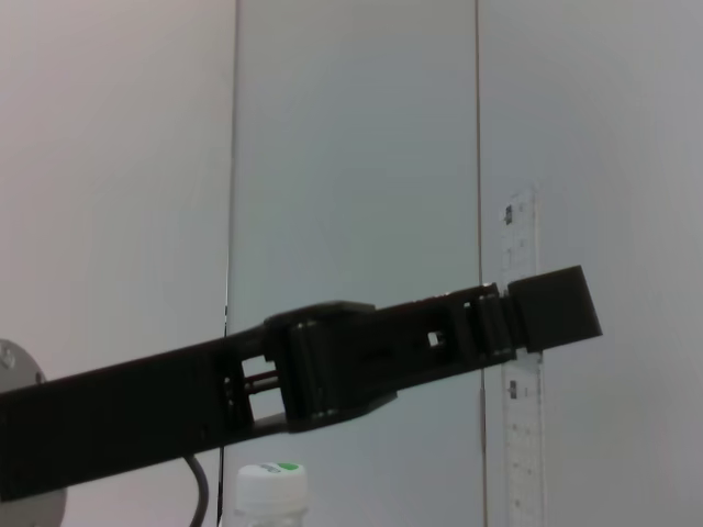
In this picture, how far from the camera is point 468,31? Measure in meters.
0.59 meters

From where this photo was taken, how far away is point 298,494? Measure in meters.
0.29 meters

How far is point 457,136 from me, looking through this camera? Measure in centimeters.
58 centimeters

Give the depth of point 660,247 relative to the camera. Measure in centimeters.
44 centimeters

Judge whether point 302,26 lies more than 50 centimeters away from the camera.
yes

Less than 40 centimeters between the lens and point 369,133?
no

